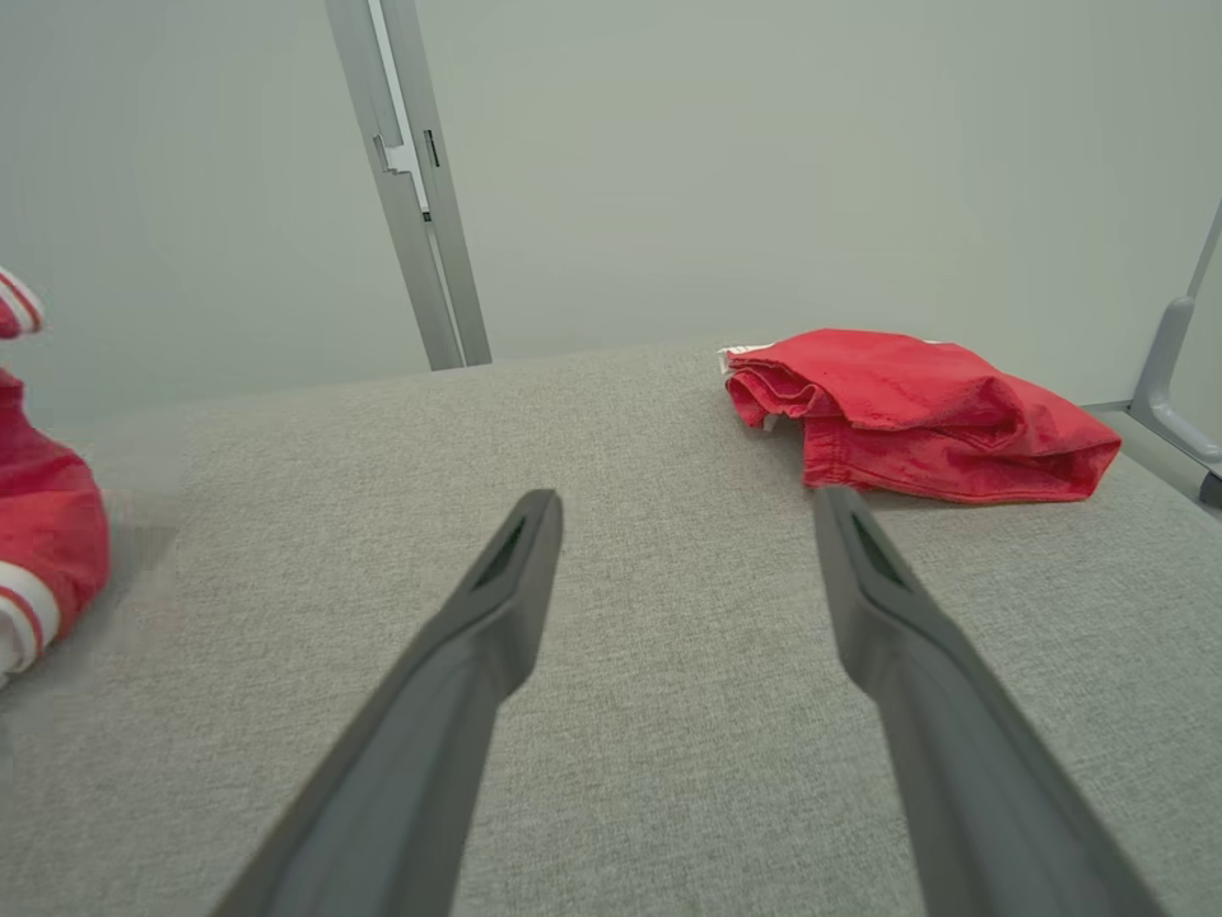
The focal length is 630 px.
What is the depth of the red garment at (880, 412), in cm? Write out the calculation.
True size ≈ 18.5 cm
Edge pixels: (732, 398), (1118, 437)
Size in pixels = √((1118 − 732)² + (437 − 398)²) = 388 px
Depth = focal length × true size / size in pixels = 630 × 18.5 / 388 = 30.0 cm
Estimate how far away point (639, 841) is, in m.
0.181
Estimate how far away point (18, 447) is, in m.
0.251
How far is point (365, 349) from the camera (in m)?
0.742
